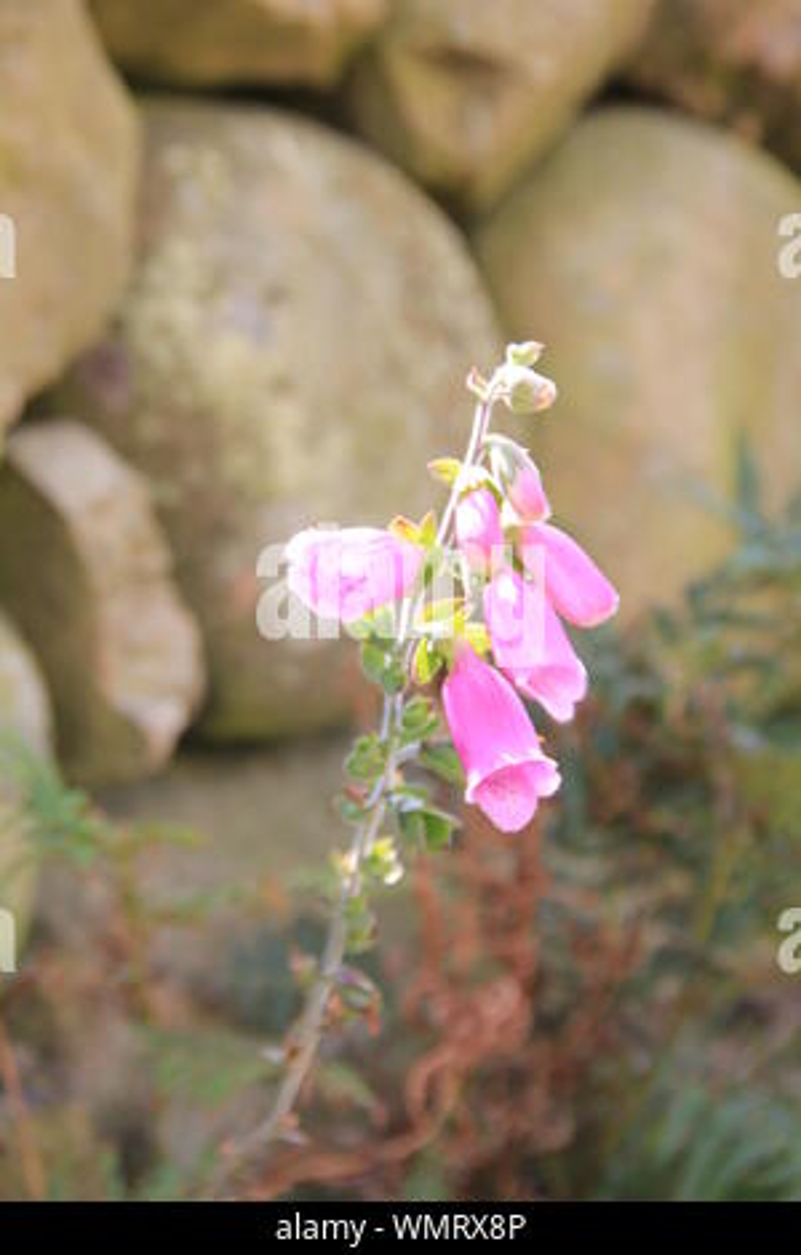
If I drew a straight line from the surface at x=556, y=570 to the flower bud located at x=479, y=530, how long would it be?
0.029 metres
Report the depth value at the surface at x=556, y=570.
0.726 metres
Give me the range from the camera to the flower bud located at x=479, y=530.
0.708 metres
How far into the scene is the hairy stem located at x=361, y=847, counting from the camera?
0.776 metres
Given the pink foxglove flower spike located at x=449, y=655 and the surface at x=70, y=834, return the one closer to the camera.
the pink foxglove flower spike located at x=449, y=655
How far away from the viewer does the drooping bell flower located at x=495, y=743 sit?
0.711 metres
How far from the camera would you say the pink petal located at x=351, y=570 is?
0.716 metres
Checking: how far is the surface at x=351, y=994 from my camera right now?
0.795 metres
